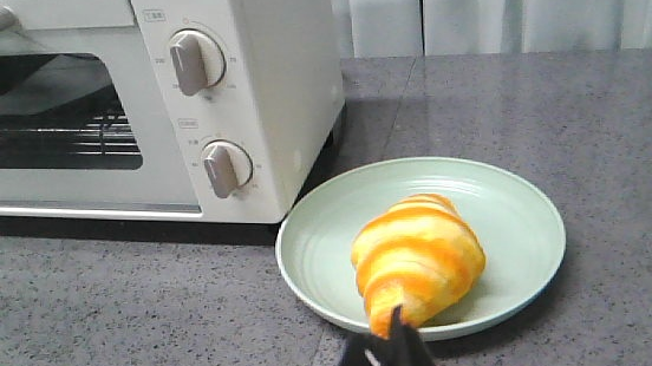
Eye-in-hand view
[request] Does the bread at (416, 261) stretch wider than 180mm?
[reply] no
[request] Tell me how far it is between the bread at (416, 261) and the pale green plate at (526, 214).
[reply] 13.4cm
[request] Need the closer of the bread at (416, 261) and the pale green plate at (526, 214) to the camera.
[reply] the bread
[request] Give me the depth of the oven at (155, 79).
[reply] 37.1cm
